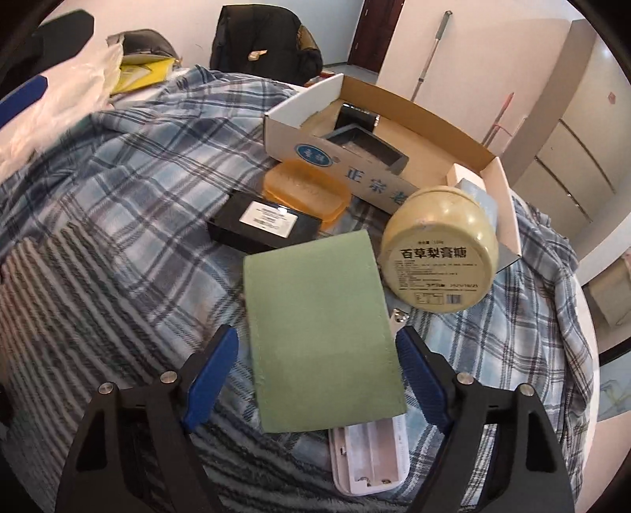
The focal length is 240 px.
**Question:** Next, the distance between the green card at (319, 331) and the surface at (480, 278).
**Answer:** It comes to 3.5 in.

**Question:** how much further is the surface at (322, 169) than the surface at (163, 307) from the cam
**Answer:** The surface at (322, 169) sits 2.2 in further back.

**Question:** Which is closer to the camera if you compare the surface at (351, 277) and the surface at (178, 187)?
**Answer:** the surface at (351, 277)

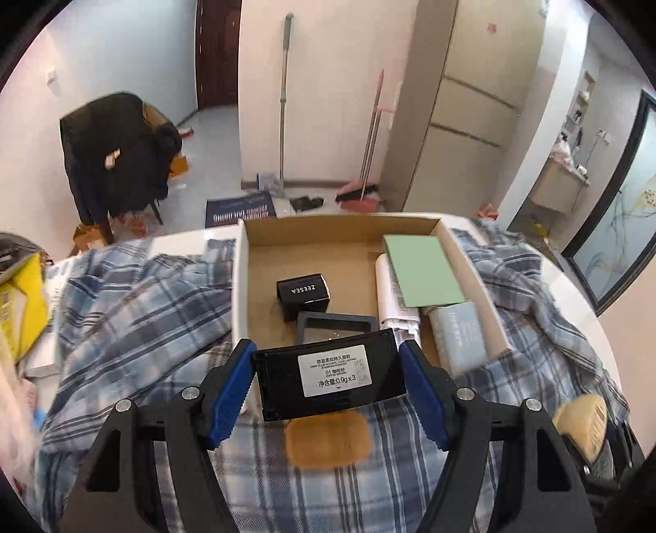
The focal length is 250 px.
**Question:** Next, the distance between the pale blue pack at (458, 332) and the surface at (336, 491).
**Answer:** It comes to 6.8 in.

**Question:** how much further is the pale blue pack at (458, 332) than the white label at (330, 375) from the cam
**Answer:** The pale blue pack at (458, 332) sits 4.0 in further back.

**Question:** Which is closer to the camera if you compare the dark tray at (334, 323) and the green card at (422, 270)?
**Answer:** the dark tray

